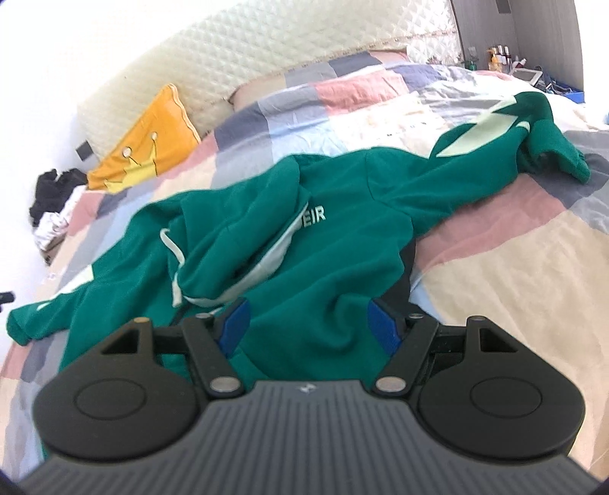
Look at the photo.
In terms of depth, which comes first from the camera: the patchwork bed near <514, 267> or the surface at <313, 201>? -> patchwork bed near <514, 267>
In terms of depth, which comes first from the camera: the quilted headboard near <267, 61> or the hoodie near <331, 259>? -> hoodie
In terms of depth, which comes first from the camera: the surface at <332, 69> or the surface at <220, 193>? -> surface at <220, 193>
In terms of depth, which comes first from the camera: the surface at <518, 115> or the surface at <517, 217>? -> surface at <517, 217>
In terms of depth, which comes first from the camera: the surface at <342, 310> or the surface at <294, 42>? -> surface at <342, 310>
